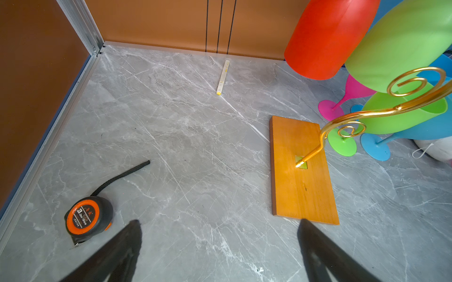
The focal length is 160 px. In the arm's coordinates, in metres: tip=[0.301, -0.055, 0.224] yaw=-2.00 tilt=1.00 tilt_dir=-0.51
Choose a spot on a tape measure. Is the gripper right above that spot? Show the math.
Tape measure: pixel (88, 217)
Where the gripper would land: (203, 235)
Error right in the image ~ -0.175 m
Error up in the image ~ 0.023 m
Image right, in the arm's axes = (cos(yaw), sin(yaw)) = (cos(-2.00), sin(-2.00)) = (-0.416, -0.909)
Image up, in the arm's axes = (-sin(yaw), cos(yaw)) = (0.909, -0.416)
Move = error right * image right + error up * image up = -0.175 * (-0.416, -0.909) + 0.023 * (0.909, -0.416) = (0.094, 0.150) m
Goal = tip + move = (0.301, -0.055) + (0.094, 0.150) = (0.395, 0.095) m
Distance to move = sqrt(0.094**2 + 0.150**2) = 0.177 m
Lined up (within 0.02 m)? 0.177 >= 0.02, so no
